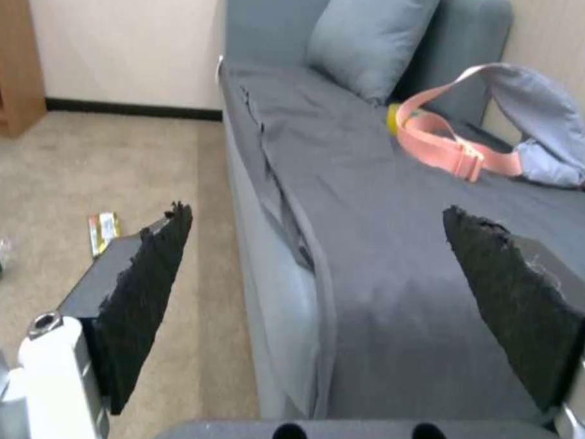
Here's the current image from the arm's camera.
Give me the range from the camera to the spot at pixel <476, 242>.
Approximately 4.1in

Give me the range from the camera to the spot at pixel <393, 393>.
Approximately 13.2in

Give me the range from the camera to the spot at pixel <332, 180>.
Approximately 20.3in

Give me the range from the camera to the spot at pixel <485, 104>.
Approximately 39.0in

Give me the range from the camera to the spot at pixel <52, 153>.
Approximately 46.5in

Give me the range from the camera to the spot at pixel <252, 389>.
Approximately 24.0in

